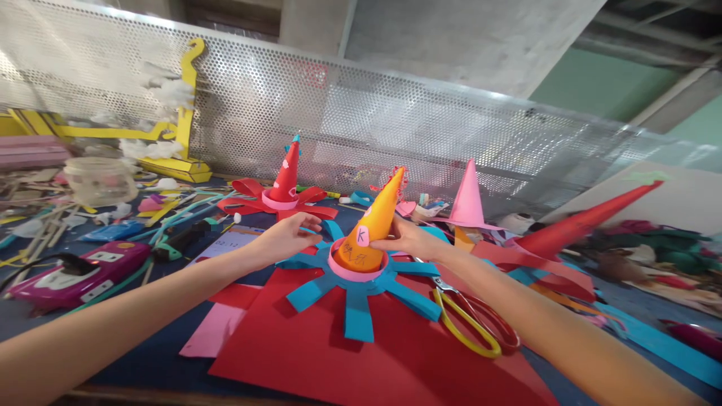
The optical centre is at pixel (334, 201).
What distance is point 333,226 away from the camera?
443 millimetres

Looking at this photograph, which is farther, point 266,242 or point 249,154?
point 249,154

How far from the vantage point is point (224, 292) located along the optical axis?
252 millimetres

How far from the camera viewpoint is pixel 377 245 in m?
0.279

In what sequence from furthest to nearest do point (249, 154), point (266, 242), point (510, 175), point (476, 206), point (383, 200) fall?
point (249, 154), point (510, 175), point (476, 206), point (383, 200), point (266, 242)

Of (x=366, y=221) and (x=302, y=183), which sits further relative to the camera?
(x=302, y=183)

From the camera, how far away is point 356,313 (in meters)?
0.240

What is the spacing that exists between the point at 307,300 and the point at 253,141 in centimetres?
159.1

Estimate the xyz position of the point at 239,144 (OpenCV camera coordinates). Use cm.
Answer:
(-78.3, -63.1, 147.0)

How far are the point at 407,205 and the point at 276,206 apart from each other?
0.463 m

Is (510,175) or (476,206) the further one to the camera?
(510,175)

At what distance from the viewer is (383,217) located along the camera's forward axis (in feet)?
0.893

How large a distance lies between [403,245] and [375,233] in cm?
4.7

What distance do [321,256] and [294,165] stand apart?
0.275m

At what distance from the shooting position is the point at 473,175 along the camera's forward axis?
0.542 meters

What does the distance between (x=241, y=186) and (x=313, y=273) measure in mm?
383

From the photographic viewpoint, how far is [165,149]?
0.500 meters

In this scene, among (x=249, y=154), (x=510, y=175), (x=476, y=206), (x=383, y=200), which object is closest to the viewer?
(x=383, y=200)

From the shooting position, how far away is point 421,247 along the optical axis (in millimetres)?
257

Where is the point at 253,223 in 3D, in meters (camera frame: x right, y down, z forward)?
(-0.192, 0.070, 0.423)

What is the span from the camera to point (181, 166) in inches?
20.59

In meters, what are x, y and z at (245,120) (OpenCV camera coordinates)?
(-0.673, -0.820, 1.356)

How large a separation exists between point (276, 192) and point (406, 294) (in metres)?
0.401
